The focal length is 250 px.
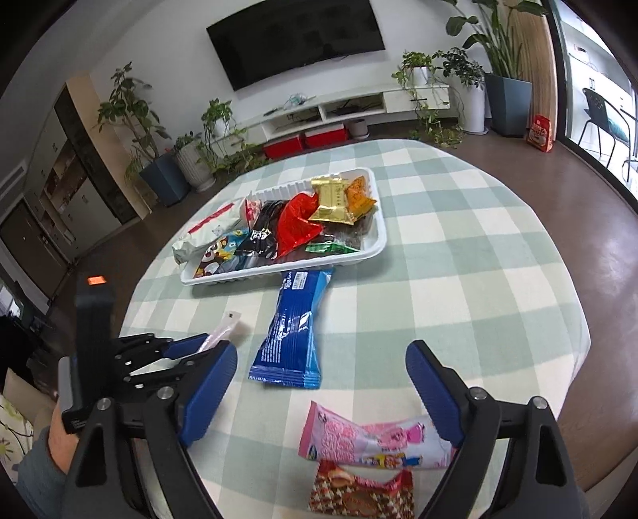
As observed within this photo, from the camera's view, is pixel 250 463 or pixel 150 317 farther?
pixel 150 317

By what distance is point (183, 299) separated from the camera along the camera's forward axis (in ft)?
1.05

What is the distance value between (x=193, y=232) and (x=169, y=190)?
2.26 meters

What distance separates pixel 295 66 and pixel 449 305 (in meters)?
2.15

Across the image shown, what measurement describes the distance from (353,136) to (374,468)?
2.11 m

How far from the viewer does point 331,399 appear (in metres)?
0.18

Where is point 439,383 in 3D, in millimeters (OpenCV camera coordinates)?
(44, 39, 76)

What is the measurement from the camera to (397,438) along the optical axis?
4.86 inches

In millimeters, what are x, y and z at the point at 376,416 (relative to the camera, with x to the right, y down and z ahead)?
(42, 105, 159)

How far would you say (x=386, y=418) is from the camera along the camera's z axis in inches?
6.12

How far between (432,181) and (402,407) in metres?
0.32

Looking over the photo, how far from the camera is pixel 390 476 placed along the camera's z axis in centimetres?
11.5

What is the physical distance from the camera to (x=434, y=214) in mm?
283

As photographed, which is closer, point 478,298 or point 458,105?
point 478,298

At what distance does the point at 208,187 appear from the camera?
2.06 metres

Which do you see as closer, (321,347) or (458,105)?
(321,347)

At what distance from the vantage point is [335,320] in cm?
22.7
